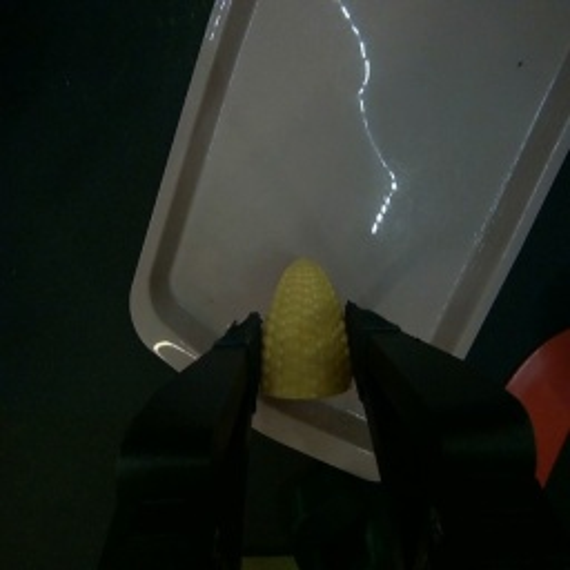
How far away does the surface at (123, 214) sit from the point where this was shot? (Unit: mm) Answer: 172 millimeters
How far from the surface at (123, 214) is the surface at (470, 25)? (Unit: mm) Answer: 173 millimeters
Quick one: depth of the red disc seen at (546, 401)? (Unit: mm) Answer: 181 millimeters
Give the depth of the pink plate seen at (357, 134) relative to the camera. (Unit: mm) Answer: 161 millimeters
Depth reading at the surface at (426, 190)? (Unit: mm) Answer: 164 millimeters
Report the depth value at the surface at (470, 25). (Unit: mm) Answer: 152 millimeters
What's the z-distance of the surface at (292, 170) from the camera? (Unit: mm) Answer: 164 millimeters
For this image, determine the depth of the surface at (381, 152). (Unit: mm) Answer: 162 millimeters
